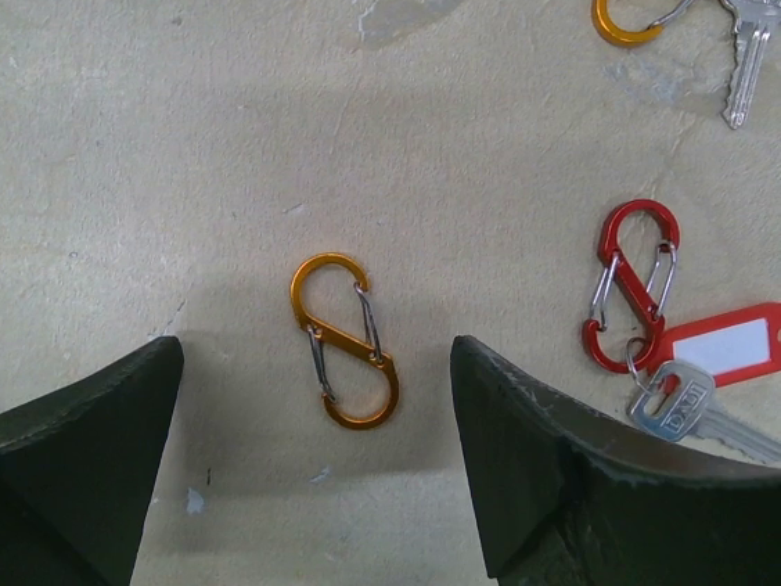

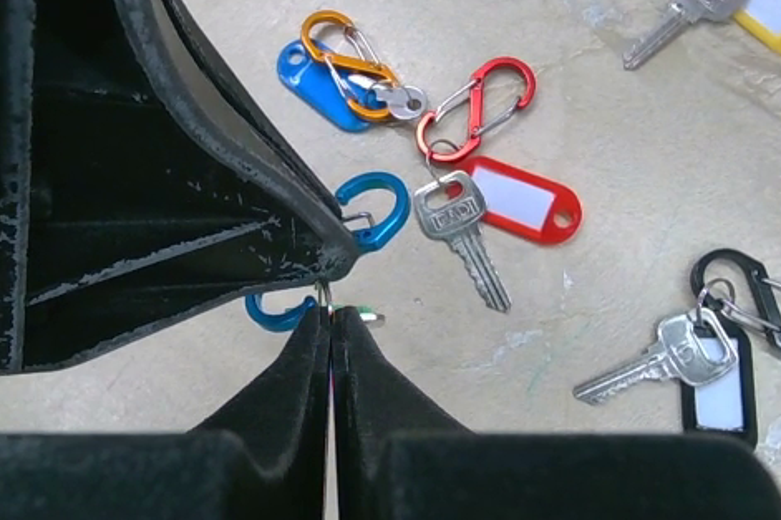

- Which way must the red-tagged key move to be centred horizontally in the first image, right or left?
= left
